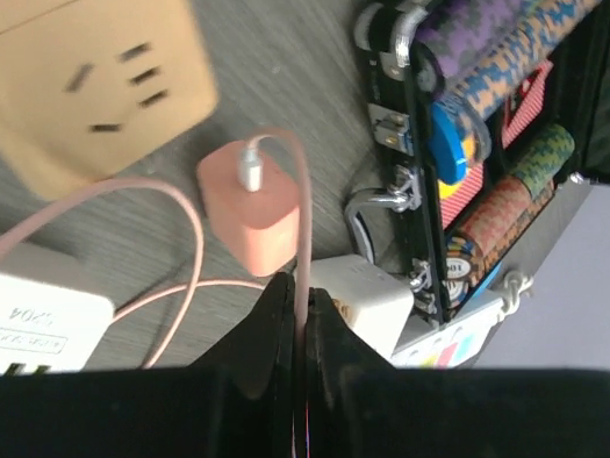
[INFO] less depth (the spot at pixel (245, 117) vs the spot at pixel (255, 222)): the spot at pixel (255, 222)
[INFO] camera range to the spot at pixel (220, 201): 7.7 inches
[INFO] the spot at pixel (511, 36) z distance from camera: 11.3 inches
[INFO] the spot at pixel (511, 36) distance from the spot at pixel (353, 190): 5.0 inches
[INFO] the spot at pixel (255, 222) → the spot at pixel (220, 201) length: 0.7 inches
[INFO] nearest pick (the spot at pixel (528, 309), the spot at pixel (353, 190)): the spot at pixel (353, 190)
